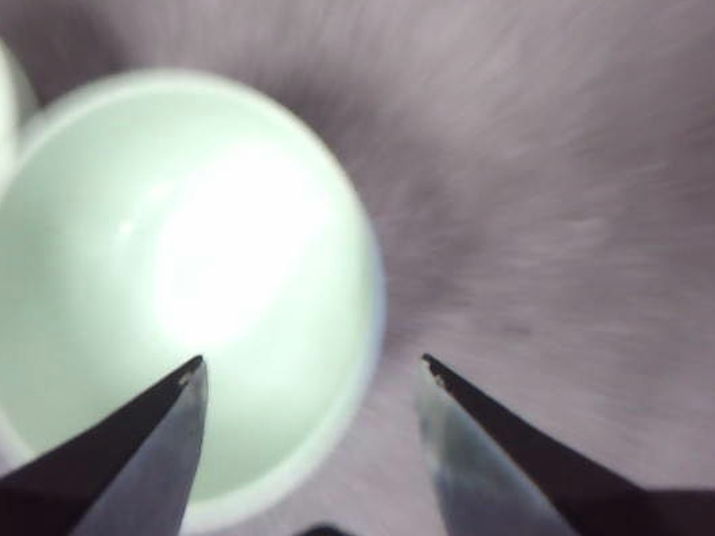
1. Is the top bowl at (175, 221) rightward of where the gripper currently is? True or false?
False
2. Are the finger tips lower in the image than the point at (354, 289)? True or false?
True
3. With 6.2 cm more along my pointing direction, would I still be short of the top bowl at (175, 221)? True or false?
True
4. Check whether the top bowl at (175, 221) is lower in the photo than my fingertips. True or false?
False
